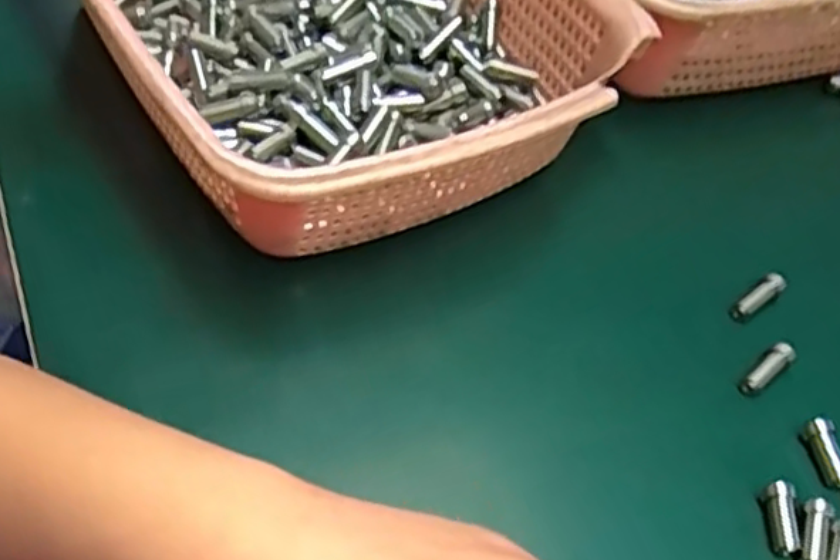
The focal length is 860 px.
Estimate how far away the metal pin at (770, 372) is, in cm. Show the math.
Opposite edges: (791, 345), (742, 394)
Physical size ~ 2.9 cm
Size in pixels = sqrt((791 - 742)**2 + (394 - 345)**2) = 69 px
Distance = focal length * physical size / size in pixels = 860 * 2.9 / 69 = 36.1 cm
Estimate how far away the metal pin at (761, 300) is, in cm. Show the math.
Opposite edges: (734, 320), (782, 275)
Physical size ~ 2.9 cm
Size in pixels = sqrt((782 - 734)**2 + (320 - 275)**2) = 66 px
Distance = focal length * physical size / size in pixels = 860 * 2.9 / 66 = 37.8 cm
